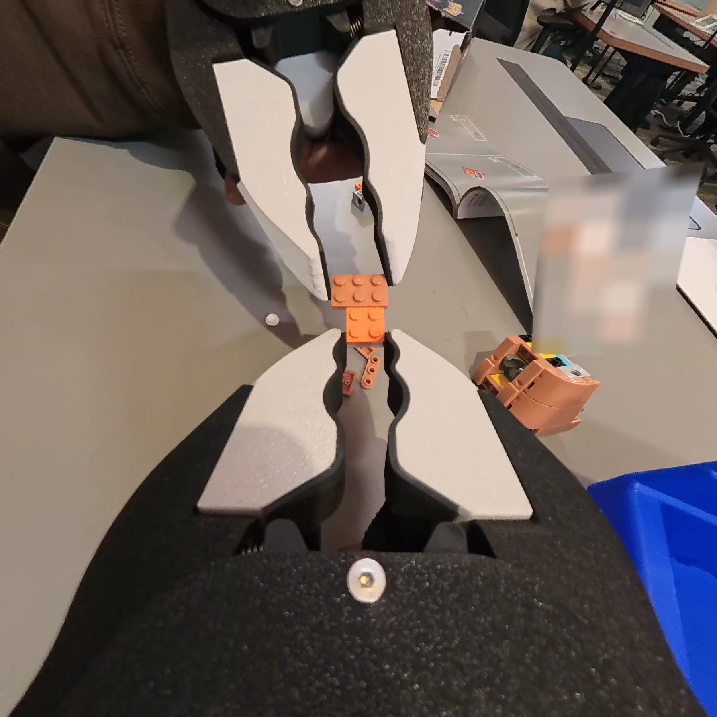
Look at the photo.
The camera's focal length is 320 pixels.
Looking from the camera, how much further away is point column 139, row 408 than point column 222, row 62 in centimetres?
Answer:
4.6 cm.
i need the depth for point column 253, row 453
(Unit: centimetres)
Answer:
7.5 cm.
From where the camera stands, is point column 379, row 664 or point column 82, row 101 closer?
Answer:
Point column 379, row 664.
